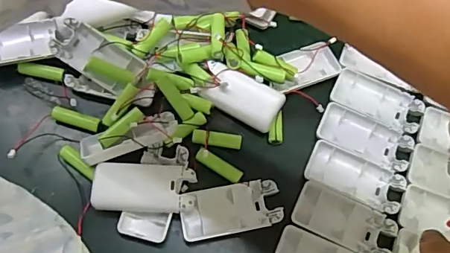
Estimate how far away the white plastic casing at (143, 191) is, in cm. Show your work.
Edges: (94, 176), (196, 181)
True size ≈ 9.8 cm
Apparent size = sqrt((196 - 94)^2 + (181 - 176)^2) = 102 px
Focal length ≈ 440 px
Depth = focal length * true size / apparent size = 440 * 9.8 / 102 = 42.3 cm
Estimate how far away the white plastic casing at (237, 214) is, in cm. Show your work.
Edges: (181, 227), (283, 208)
True size ≈ 10.0 cm
Apparent size = sqrt((283 - 181)^2 + (227 - 208)^2) = 104 px
Depth = focal length * true size / apparent size = 440 * 10.0 / 104 = 42.3 cm
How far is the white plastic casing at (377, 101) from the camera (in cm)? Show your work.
Edges: (334, 85), (415, 124)
True size ≈ 9.8 cm
Apparent size = sqrt((415 - 334)^2 + (124 - 85)^2) = 90 px
Depth = focal length * true size / apparent size = 440 * 9.8 / 90 = 47.9 cm
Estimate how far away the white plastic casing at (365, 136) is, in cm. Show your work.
Edges: (319, 122), (408, 163)
True size ≈ 10.2 cm
Apparent size = sqrt((408 - 319)^2 + (163 - 122)^2) = 98 px
Depth = focal length * true size / apparent size = 440 * 10.2 / 98 = 45.8 cm
